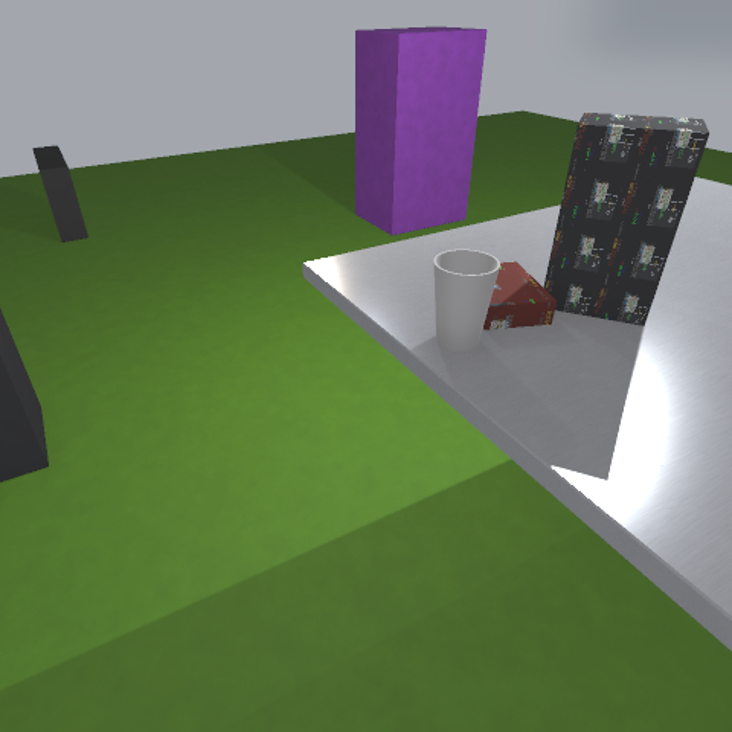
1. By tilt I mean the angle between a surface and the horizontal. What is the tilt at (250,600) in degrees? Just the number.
0
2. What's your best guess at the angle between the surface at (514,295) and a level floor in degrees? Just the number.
0
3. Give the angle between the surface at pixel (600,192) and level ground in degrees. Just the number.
90
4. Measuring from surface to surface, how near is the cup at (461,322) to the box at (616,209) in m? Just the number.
0.124
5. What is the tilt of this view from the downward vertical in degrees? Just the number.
56
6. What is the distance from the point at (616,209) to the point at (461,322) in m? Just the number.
0.251
